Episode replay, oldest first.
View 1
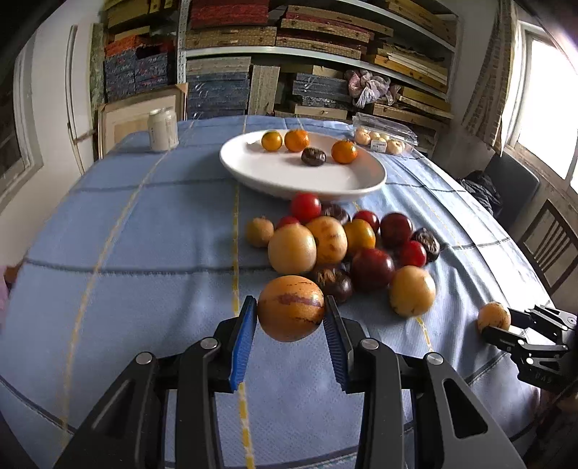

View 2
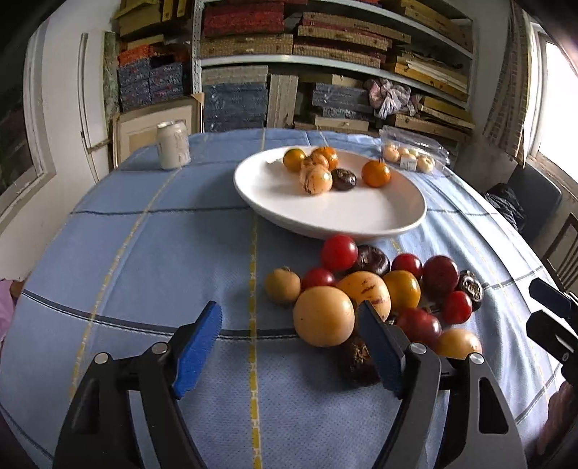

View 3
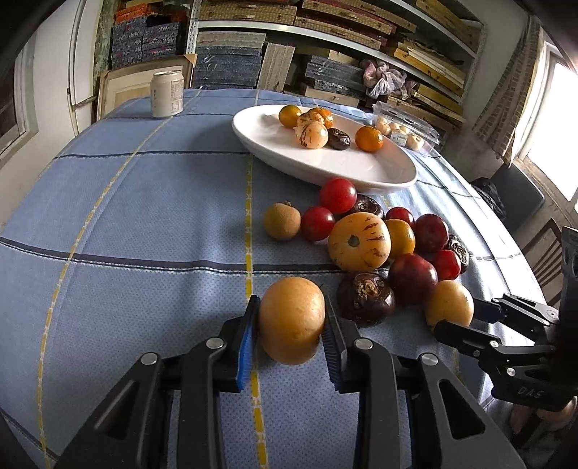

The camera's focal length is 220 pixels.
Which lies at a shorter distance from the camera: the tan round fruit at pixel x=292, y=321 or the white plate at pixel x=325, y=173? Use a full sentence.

Depth-wise, of the tan round fruit at pixel x=292, y=321 and the white plate at pixel x=325, y=173, the nearer is the tan round fruit.

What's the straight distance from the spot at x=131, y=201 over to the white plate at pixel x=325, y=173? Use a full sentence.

The estimated distance from the white plate at pixel x=325, y=173 to the spot at x=131, y=201 is 0.181 m.

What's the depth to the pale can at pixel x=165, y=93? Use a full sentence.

Measured from the camera, the pale can at pixel x=165, y=93 is 0.272 m away.

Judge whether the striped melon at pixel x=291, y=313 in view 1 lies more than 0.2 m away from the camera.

Nope

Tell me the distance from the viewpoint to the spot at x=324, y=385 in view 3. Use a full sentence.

The spot at x=324, y=385 in view 3 has a depth from the camera of 0.108 m.

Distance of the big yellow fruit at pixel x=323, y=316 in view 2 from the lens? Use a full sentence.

Along the camera's viewing axis, the big yellow fruit at pixel x=323, y=316 in view 2 is 0.128 m out.

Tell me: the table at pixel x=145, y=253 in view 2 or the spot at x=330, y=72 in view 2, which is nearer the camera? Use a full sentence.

Looking at the table at pixel x=145, y=253 in view 2 and the spot at x=330, y=72 in view 2, the camera sits closer to the table at pixel x=145, y=253 in view 2.

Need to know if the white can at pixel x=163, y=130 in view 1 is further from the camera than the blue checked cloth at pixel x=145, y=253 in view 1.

Yep

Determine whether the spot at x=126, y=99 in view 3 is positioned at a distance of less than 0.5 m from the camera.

Nope

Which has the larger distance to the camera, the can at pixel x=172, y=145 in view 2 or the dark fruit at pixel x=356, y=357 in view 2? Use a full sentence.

Ranking the can at pixel x=172, y=145 in view 2 and the dark fruit at pixel x=356, y=357 in view 2 by depth, the farther comes out as the can.

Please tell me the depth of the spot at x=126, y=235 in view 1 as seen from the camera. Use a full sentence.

The camera sees the spot at x=126, y=235 in view 1 at a depth of 0.206 m.

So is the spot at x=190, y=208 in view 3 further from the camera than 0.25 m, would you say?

Nope

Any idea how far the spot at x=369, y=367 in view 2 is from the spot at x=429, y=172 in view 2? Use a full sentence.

The vector from the spot at x=369, y=367 in view 2 to the spot at x=429, y=172 in view 2 has a length of 0.492 m.

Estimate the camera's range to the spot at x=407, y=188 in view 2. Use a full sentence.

The estimated depth of the spot at x=407, y=188 in view 2 from the camera is 0.289 m.

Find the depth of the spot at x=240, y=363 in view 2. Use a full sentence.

The camera depth at the spot at x=240, y=363 in view 2 is 0.135 m.

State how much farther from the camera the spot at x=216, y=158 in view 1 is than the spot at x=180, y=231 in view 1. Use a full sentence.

The extra depth of the spot at x=216, y=158 in view 1 over the spot at x=180, y=231 in view 1 is 0.135 m.

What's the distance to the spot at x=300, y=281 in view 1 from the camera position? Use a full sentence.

The estimated depth of the spot at x=300, y=281 in view 1 from the camera is 0.112 m.

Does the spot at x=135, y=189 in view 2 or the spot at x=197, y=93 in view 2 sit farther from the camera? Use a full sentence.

Between the spot at x=135, y=189 in view 2 and the spot at x=197, y=93 in view 2, the one lying at greater depth is the spot at x=197, y=93 in view 2.

